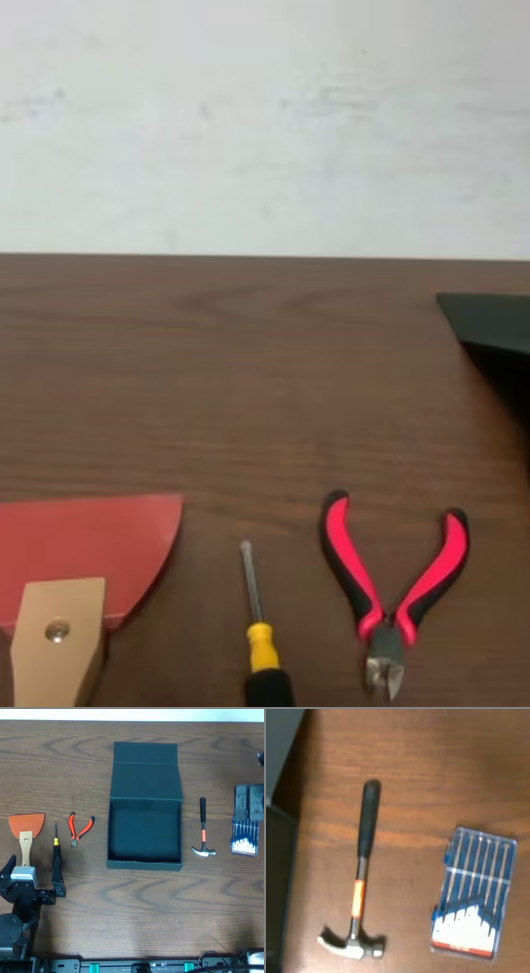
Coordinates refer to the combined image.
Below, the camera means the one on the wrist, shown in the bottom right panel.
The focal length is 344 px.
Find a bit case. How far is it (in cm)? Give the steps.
Pixel: (474, 907)
Opposite edges: (460, 954), (484, 833)
Size in the image = sqrt((484 - 460)^2 + (954 - 833)^2) = 123 px
Physical size: about 13.4 cm
Distance = focal length * physical size / size in the image = 344 * 13.4 / 123 = 37.5 cm
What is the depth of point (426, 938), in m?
0.365
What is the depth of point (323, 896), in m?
0.358
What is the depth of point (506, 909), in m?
0.379
